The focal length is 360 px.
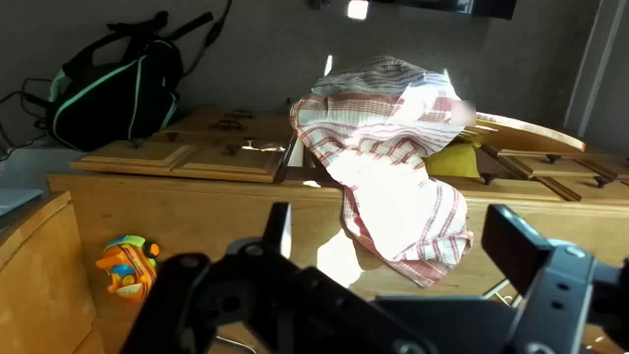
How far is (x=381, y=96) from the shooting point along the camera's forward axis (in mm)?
512

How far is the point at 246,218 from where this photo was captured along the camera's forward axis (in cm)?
62.7

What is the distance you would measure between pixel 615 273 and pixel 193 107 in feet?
4.528

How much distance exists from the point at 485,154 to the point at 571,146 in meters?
0.421

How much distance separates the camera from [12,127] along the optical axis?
4.389 ft

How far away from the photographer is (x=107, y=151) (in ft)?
2.325

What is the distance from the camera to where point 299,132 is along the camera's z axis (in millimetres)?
553

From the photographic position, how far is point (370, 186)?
598 mm

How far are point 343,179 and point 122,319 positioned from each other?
0.540 meters

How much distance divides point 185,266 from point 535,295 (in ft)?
0.305

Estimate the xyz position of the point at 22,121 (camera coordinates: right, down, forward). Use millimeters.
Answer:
(-1082, -211, 1329)

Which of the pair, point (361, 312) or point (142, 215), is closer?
point (361, 312)

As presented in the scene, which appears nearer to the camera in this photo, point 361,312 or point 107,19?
point 361,312

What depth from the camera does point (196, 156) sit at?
72.0 centimetres

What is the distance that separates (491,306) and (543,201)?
2.070 feet

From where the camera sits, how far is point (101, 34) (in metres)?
1.234

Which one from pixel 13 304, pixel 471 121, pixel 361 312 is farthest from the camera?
pixel 13 304

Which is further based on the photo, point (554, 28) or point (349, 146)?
point (554, 28)

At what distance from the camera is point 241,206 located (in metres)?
0.621

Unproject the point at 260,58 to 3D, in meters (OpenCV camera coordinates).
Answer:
(-0.199, -0.425, 1.275)

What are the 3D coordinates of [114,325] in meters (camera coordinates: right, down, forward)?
(-0.412, 0.298, 0.733)

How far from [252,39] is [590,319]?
1.294 meters

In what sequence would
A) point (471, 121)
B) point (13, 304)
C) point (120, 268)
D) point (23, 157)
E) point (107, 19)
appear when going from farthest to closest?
point (107, 19) > point (23, 157) > point (120, 268) > point (13, 304) > point (471, 121)
